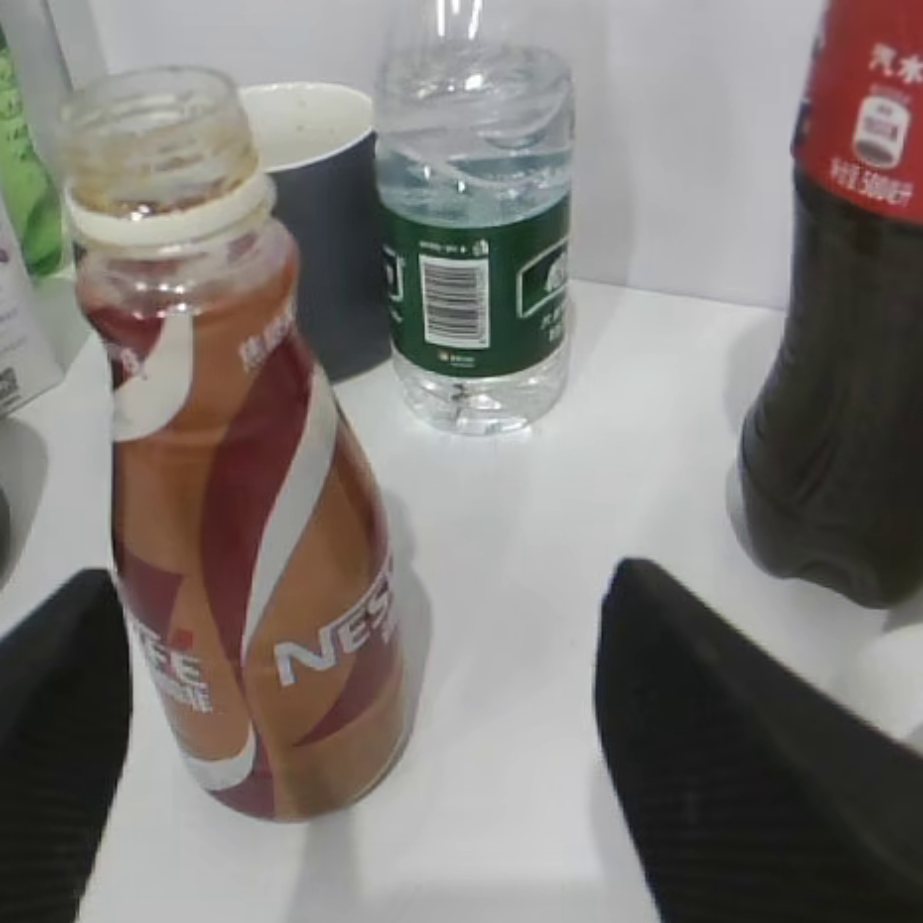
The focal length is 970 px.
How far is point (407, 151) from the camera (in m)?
0.28
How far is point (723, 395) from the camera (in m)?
0.33
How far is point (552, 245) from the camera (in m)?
0.29
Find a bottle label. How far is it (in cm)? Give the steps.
Location: (475, 292)
Opposite edges: (389, 296), (566, 284)
Apparent span = √((566 - 389)² + (296 - 284)²) = 177 px
Physical span ≈ 5.5 cm
Distance = focal length × physical span / apparent span = 970 × 5.5 / 177 = 30.1 cm
